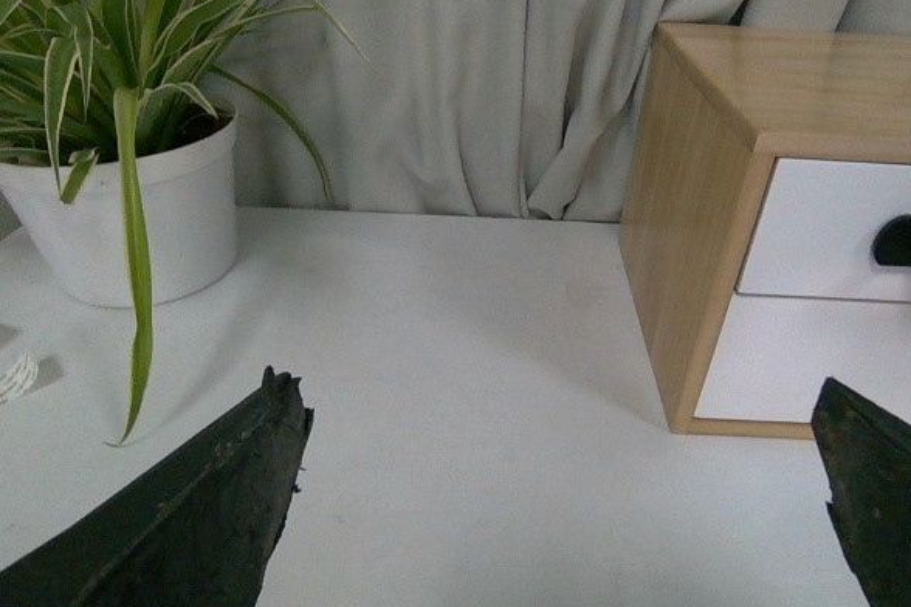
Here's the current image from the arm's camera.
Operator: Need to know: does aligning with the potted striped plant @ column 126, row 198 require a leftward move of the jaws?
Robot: Yep
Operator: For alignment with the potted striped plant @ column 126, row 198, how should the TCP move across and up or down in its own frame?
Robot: Move the gripper 22.8 centimeters left and 7.1 centimeters down.
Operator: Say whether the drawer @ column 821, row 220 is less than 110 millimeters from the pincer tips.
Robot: Nope
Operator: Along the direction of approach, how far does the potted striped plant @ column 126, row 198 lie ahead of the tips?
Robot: Still 26.0 centimeters.
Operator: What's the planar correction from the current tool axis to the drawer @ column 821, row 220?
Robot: To line the gripper up with the drawer @ column 821, row 220 in its own frame, it should move 16.0 centimeters right and 6.5 centimeters down.
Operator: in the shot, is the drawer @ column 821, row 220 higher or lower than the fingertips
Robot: The drawer @ column 821, row 220 is higher in the shot.
